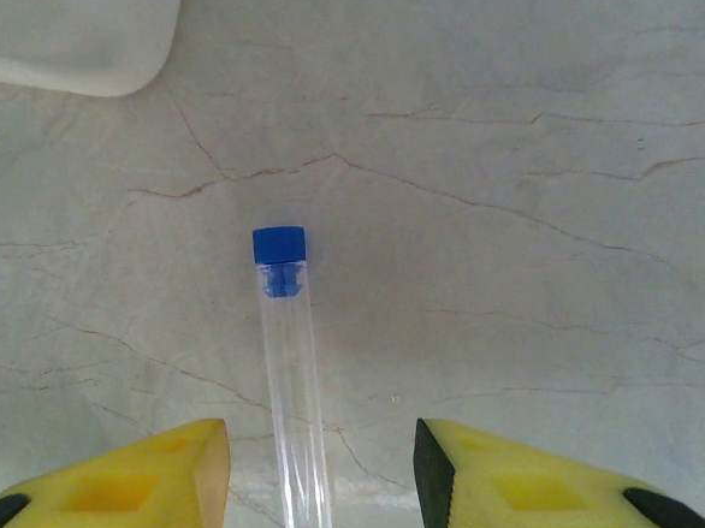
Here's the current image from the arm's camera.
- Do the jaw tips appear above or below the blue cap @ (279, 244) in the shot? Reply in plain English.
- In the shot, the jaw tips are below the blue cap @ (279, 244).
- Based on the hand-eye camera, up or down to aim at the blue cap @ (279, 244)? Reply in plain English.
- For the jaws to point directly at the blue cap @ (279, 244), the camera frame direction is up.
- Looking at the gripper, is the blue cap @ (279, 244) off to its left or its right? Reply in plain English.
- To grasp the blue cap @ (279, 244), the jaws have to slide left.
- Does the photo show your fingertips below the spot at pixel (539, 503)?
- No.
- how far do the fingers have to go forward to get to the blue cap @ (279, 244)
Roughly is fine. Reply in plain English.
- Only counting the approach direction, the blue cap @ (279, 244) is forward of the fingertip plane by 6 centimetres.
